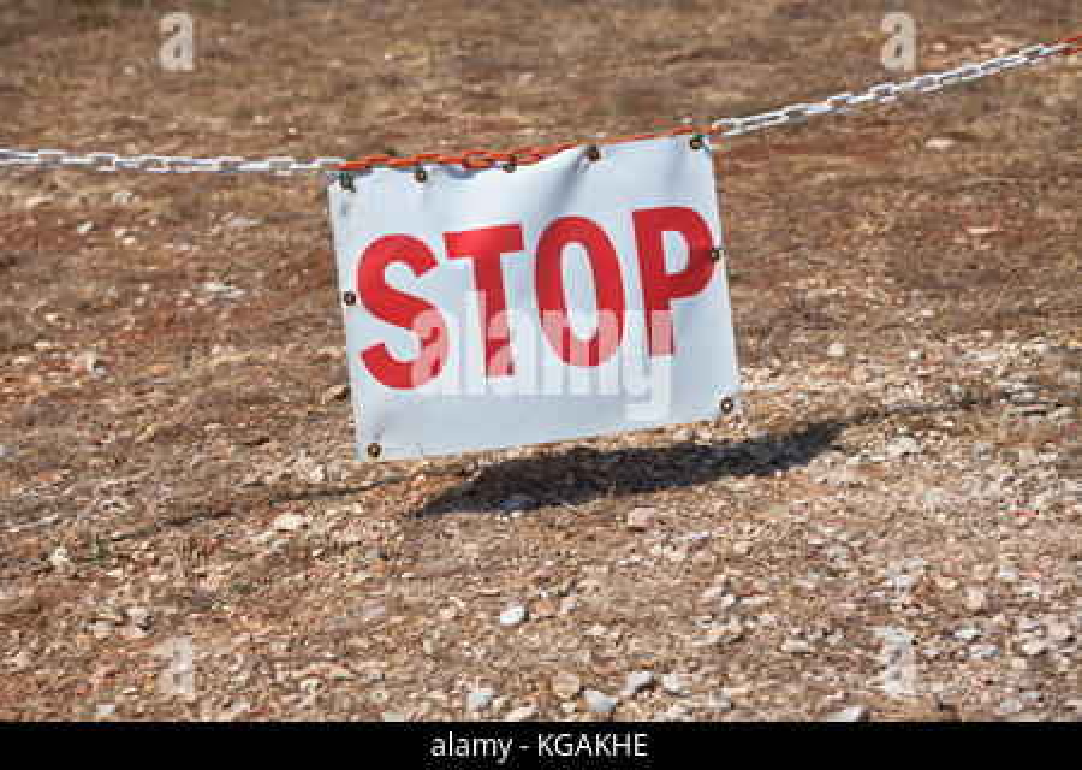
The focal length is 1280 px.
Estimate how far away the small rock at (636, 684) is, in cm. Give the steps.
Endpoints: (620, 693), (655, 677)
True size ≈ 8.4 cm
Size in pixels = sqrt((655 - 620)^2 + (693 - 677)^2) = 38 px
Depth = focal length * true size / size in pixels = 1280 * 8.4 / 38 = 282.9 cm
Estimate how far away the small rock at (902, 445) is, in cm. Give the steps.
Endpoints: (886, 450), (918, 443)
True size ≈ 9.5 cm
Size in pixels = sqrt((918 - 886)^2 + (450 - 443)^2) = 33 px
Depth = focal length * true size / size in pixels = 1280 * 9.5 / 33 = 368.5 cm
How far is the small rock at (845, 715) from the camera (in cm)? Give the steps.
Endpoints: (828, 717), (867, 715)
True size ≈ 8.1 cm
Size in pixels = sqrt((867 - 828)^2 + (717 - 715)^2) = 39 px
Depth = focal length * true size / size in pixels = 1280 * 8.1 / 39 = 265.8 cm
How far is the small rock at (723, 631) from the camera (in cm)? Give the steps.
Endpoints: (707, 641), (743, 625)
True size ≈ 9.1 cm
Size in pixels = sqrt((743 - 707)^2 + (641 - 625)^2) = 39 px
Depth = focal length * true size / size in pixels = 1280 * 9.1 / 39 = 298.7 cm
